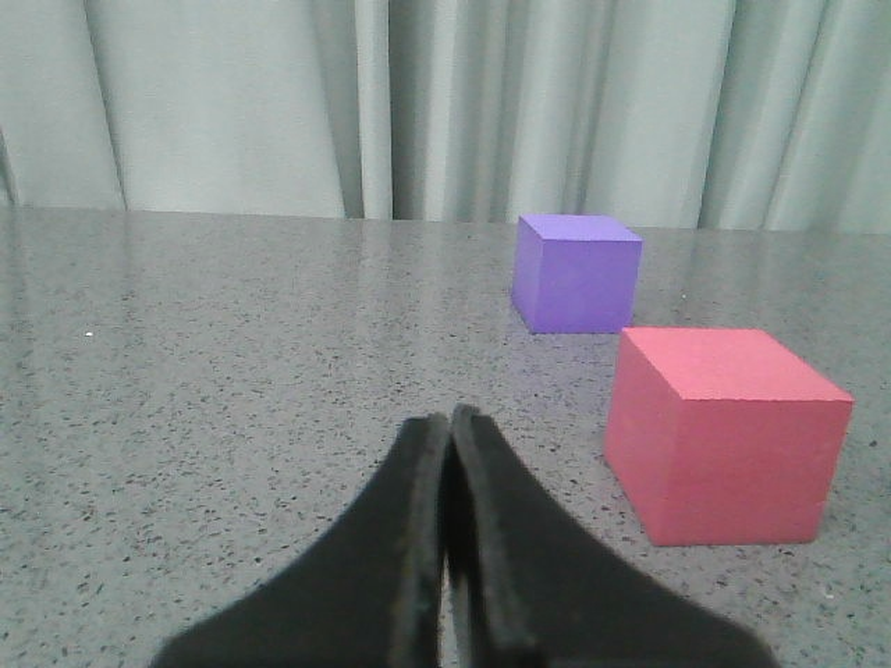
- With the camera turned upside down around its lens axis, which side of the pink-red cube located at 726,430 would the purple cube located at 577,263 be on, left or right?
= right
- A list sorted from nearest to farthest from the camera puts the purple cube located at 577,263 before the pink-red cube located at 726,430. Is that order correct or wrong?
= wrong
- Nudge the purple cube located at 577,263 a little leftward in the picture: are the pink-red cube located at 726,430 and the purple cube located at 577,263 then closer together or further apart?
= further apart
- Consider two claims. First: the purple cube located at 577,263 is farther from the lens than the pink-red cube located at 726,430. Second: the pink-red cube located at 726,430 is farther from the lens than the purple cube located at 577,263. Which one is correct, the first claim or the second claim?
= the first claim
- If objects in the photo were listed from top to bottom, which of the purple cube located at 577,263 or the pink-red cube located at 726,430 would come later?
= the pink-red cube
